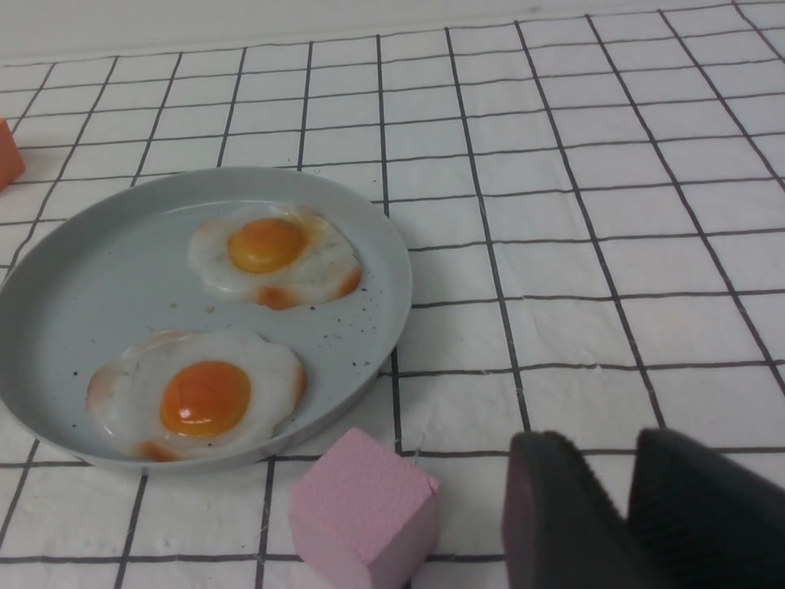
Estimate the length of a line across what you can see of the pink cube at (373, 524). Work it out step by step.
Physical size ≈ 4.7 cm
Opposite edges: (305, 474), (423, 561)
Size in the image = √((423 − 305)² + (561 − 474)²) = 147 px
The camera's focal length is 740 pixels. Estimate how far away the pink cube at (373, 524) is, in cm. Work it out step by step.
Depth = focal length × physical size ÷ size in the image = 740 × 4.7 ÷ 147 = 23.7 cm
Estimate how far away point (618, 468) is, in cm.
25.8
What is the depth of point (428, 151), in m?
0.418
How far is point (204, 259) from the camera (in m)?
0.360
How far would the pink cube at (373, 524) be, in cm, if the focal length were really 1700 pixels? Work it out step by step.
Depth = focal length × physical size ÷ size in the image = 1700 × 4.7 ÷ 147 = 54.4 cm
